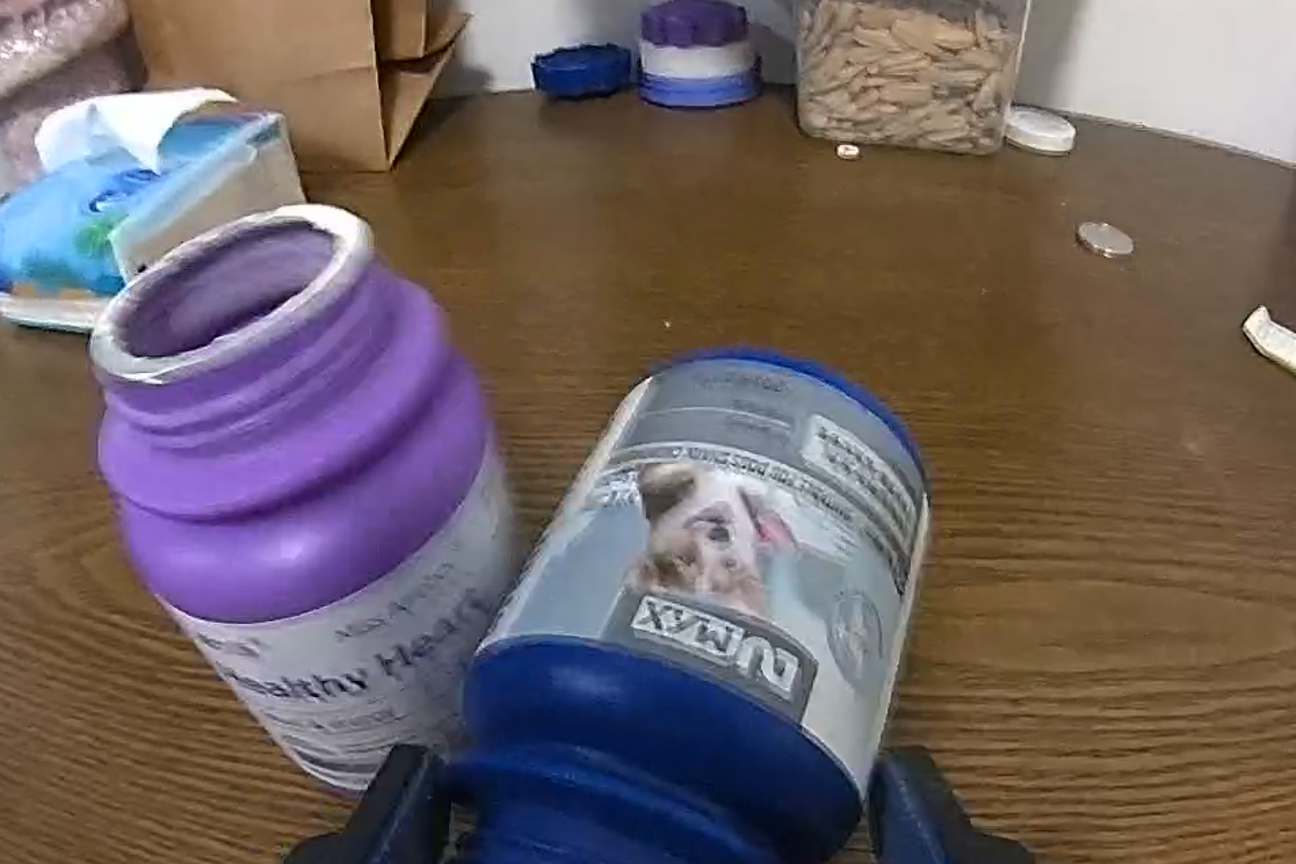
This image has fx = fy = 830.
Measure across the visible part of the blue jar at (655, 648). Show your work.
Real size ≈ 5.5 cm
Endpoints: (522, 575), (871, 768)
Size in the image = √((871 - 522)² + (768 - 575)²) = 399 px
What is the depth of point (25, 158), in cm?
35.5
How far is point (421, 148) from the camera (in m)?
0.368
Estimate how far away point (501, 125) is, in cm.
37.8
